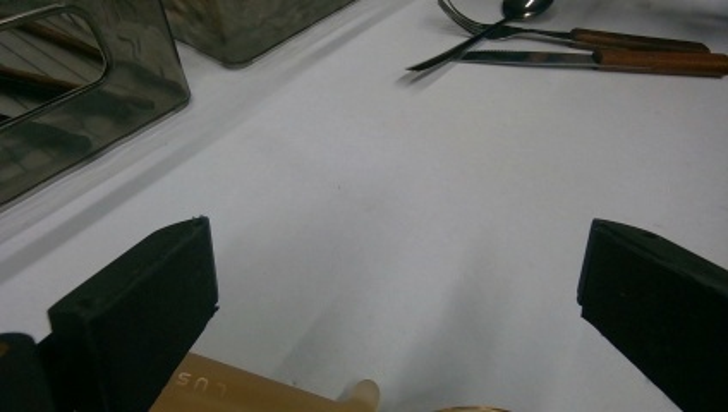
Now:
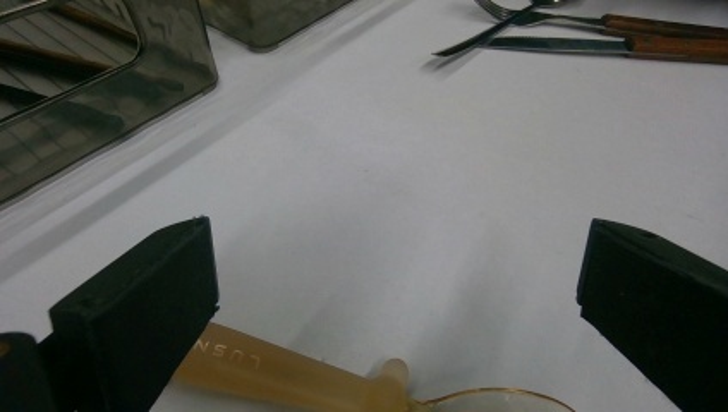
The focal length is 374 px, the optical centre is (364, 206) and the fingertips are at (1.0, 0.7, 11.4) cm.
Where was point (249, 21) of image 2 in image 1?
[222, 37]
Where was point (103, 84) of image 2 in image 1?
[70, 104]
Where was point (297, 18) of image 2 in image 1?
[272, 33]
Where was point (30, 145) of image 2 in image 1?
out of view
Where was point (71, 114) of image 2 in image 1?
[35, 134]
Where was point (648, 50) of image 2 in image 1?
[615, 63]
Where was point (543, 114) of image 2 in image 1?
[516, 126]
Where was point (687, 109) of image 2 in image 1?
[654, 119]
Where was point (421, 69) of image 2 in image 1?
[395, 84]
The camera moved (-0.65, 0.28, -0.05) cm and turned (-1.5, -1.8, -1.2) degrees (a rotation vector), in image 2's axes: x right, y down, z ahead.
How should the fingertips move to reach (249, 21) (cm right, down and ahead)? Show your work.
In image 1: (222, 37)
Lens distortion: small
Corrected for the turn = (222, 37) rotated by (1.5, 1.8, 1.2) degrees = (237, 24)
Parallax in x = 237 - 249 = -12 px
Pixels from centre = 237 - 364 = -127 px
Depth = (focal length × move right - pixels from centre × move ahead) / parallax = (374 × (-0.65) - (-127) × (-0.05)) / (-12) = (-243.1 - 6.35) / (-12) = -249.45 / (-12) = 20.8 cm
Right of the camera = (x - centre x) × depth / focal length = (249 - 364) × 20.8 / 374 = -6.4 cm
Down from the camera = (y - centre y) × depth / focal length = (21 - 206) × 20.8 / 374 = -10.3 cm
From the fingertips = (right, down, depth) - fingertips = (-6.4, -10.3, 20.8) - (1.0, 0.7, 11.4) = (-7.4, -11.0, 9.4) cm
Would the fingertips close on that exact spot? no
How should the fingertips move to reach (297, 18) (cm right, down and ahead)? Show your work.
In image 1: (272, 33)
Lens distortion: small, but the point shifts too little to triangulate reliably
Depth by eye ≈ 22.8 cm
Right of the camera = (x - centre x) × depth / focal length = (297 - 364) × 22.8 / 374 = -4.1 cm
Down from the camera = (y - centre y) × depth / focal length = (18 - 206) × 22.8 / 374 = -11.5 cm
From the fingertips = (right, down, depth) - fingertips = (-4.1, -11.5, 22.8) - (1.0, 0.7, 11.4) = (-5.1, -12.2, 11.4) cm
Would the fingertips close on that exact spot? no
